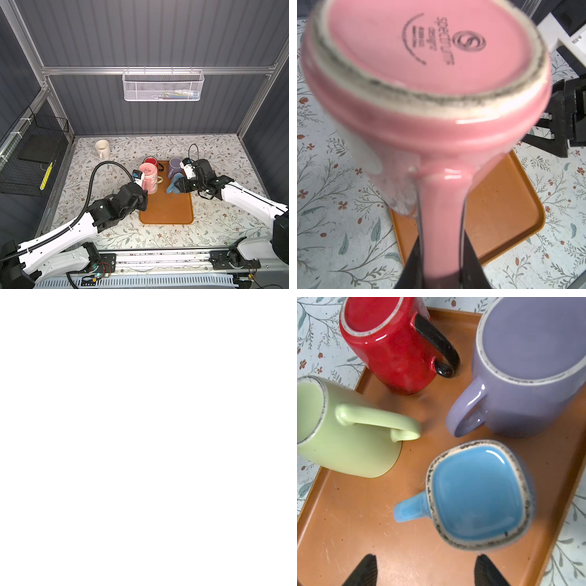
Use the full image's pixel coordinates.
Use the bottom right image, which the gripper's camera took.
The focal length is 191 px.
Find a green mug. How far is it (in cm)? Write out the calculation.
Pixel: (340, 436)
Edges: (326, 468), (360, 394)
Span in pixels = sqrt((360 - 326)^2 + (468 - 394)^2) = 81 px
True span ≈ 7.1 cm
Distance = focal length * true span / span in pixels = 191 * 7.1 / 81 = 16.7 cm
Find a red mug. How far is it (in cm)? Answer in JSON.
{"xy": [390, 340], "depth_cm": 16.9}
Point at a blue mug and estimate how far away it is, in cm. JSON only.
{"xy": [479, 493], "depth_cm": 9.8}
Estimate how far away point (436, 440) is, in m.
0.22
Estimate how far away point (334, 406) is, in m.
0.15
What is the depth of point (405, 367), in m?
0.20
